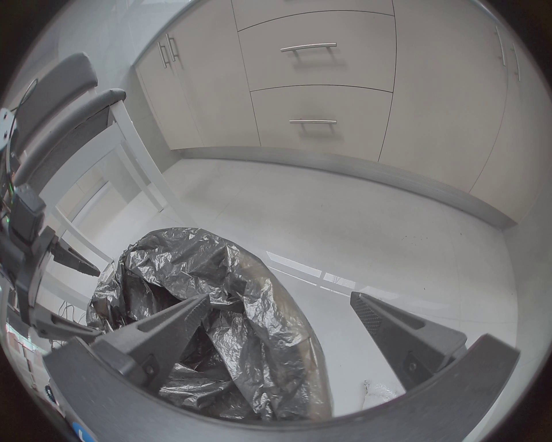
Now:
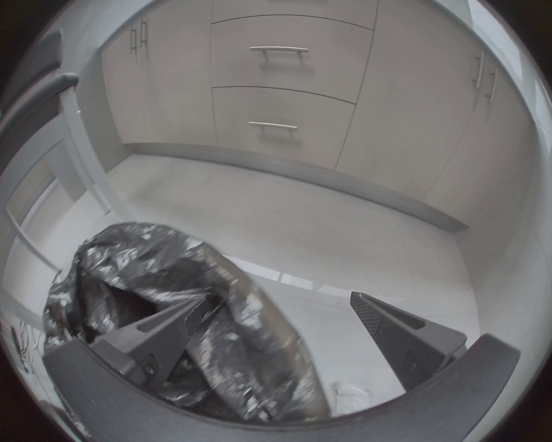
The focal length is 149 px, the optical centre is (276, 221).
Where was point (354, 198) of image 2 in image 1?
[400, 191]
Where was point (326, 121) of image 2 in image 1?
[365, 113]
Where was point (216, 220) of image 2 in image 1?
[263, 215]
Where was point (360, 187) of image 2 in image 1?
[406, 179]
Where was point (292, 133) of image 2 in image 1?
[332, 128]
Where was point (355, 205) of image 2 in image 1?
[401, 199]
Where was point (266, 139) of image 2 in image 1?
[307, 136]
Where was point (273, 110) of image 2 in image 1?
[310, 107]
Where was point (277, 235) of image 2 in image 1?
[321, 229]
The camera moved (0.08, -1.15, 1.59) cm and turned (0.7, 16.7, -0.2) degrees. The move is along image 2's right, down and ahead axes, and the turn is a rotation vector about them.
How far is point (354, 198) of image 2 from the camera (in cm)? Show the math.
Same point in image 1: (400, 191)
Lens distortion: too large to triangulate
Depth: about 56.4 cm
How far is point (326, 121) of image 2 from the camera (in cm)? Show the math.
Same point in image 1: (365, 113)
Lens distortion: too large to triangulate
Depth: about 37.2 cm
